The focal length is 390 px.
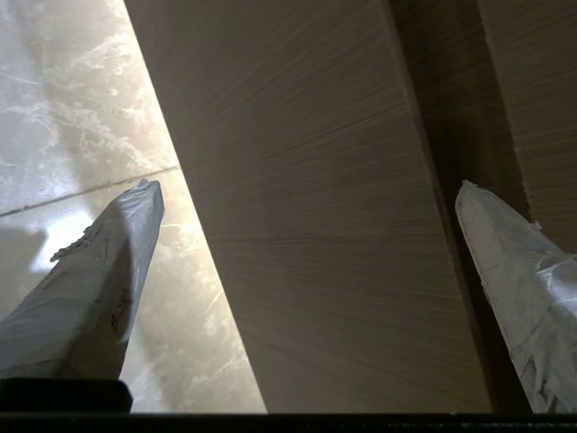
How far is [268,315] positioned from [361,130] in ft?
0.626

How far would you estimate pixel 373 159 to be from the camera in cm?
17.2

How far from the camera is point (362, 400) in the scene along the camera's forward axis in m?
0.245

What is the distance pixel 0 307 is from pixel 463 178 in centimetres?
50.4

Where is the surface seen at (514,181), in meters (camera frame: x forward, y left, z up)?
(0.127, -0.074, 0.011)

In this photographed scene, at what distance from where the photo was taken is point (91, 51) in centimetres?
50.1

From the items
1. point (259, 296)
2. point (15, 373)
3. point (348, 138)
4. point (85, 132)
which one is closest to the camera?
point (15, 373)

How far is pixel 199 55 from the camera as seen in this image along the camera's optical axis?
0.267m

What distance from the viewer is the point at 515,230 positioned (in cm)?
9.4

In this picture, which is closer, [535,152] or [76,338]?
[76,338]

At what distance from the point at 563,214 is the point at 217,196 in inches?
9.64

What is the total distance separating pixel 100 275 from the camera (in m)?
0.082

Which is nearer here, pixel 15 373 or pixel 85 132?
pixel 15 373

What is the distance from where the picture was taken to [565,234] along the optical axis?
119 millimetres

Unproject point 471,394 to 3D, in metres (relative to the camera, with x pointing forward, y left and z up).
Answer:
(0.173, -0.082, -0.079)

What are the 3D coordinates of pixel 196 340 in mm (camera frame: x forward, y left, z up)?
(550, 132, -177)

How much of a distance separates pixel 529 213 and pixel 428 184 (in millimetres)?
37

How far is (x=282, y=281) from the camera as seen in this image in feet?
0.910

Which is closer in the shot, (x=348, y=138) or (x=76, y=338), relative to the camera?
(x=76, y=338)

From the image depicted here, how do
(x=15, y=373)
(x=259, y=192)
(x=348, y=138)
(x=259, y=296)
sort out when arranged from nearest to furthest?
(x=15, y=373), (x=348, y=138), (x=259, y=192), (x=259, y=296)

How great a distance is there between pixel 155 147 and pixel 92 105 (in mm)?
94

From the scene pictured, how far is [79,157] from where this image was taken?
1.591 feet

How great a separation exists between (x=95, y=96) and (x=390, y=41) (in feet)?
1.534
